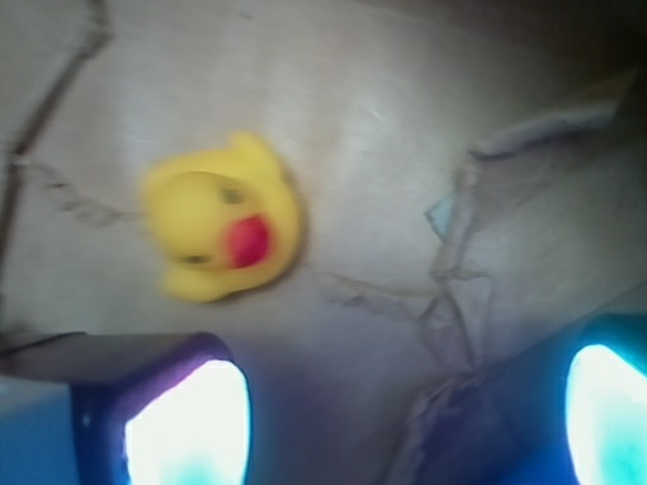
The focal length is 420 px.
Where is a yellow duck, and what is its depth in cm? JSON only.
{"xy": [223, 212], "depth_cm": 7.0}
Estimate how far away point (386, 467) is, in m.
0.089
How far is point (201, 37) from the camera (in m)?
0.097
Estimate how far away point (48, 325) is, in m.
0.091
